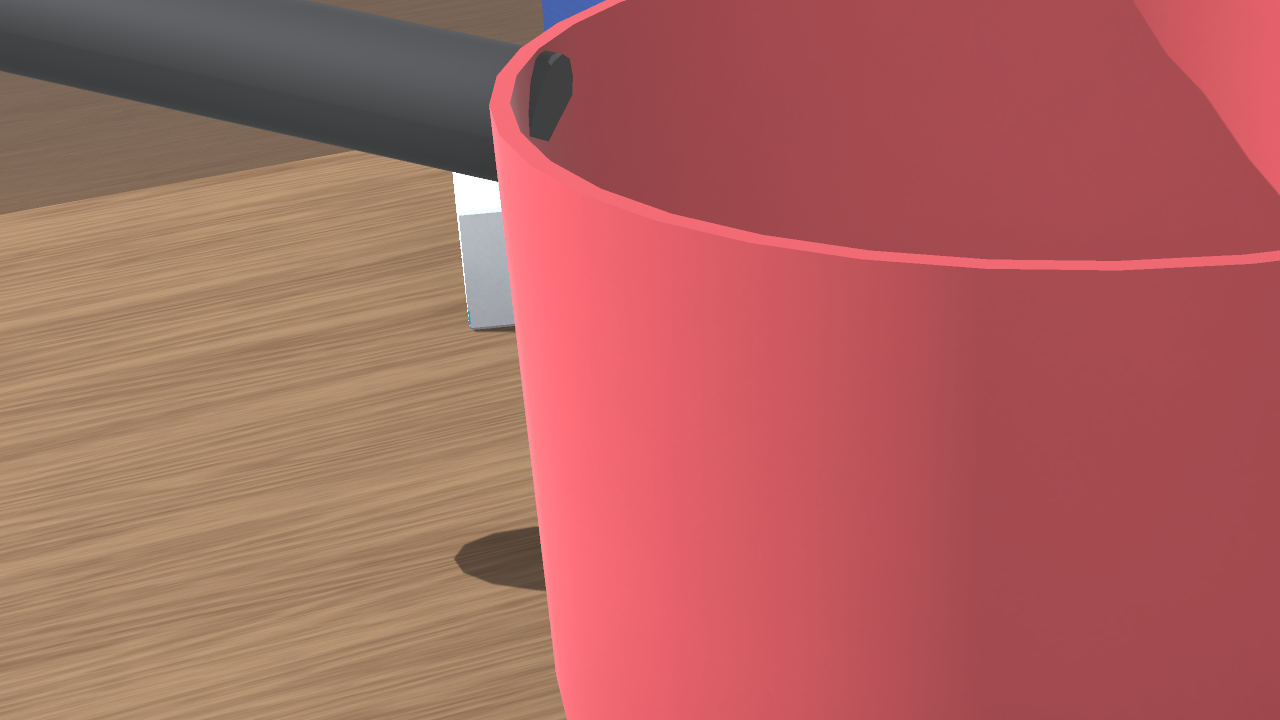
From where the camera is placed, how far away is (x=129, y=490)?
0.45 meters

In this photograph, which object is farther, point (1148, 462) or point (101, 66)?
point (101, 66)

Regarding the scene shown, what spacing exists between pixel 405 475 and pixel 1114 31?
0.507ft

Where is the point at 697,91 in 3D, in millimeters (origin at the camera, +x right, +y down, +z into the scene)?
(10, -46, 410)

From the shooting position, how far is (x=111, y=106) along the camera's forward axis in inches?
155.80

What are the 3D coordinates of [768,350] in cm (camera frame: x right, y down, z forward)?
(1.6, -0.1, 28.8)

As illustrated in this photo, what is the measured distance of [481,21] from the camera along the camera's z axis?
4318mm

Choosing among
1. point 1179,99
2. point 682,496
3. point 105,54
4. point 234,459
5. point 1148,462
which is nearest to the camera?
point 1148,462

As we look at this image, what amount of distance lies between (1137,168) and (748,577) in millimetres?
162

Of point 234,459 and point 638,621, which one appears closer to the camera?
point 638,621

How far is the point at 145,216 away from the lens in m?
0.60

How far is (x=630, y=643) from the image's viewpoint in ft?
1.08

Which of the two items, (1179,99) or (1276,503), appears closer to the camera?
(1276,503)

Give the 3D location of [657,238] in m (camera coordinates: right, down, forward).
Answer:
(0.002, -0.015, 0.293)

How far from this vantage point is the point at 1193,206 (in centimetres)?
43.1

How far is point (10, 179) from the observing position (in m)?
3.62

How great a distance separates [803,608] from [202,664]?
0.424 feet

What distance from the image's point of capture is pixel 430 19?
435.4 centimetres

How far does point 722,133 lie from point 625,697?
12.0 centimetres

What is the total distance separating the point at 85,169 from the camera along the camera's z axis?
3.65 m

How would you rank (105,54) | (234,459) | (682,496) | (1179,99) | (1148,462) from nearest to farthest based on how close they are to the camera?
1. (1148,462)
2. (682,496)
3. (105,54)
4. (1179,99)
5. (234,459)
